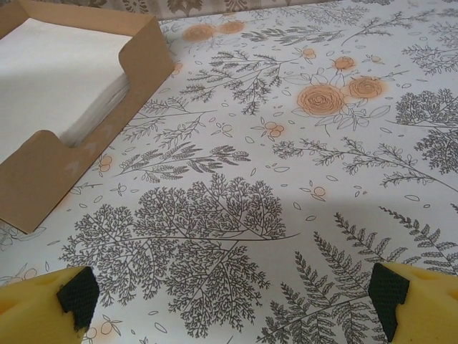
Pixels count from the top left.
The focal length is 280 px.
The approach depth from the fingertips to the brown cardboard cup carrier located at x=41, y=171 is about 11 cm.
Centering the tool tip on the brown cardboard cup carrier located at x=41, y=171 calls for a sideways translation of 13 cm to the left.
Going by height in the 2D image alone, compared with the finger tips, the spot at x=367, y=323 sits lower.
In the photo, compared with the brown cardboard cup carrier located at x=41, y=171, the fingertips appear lower.
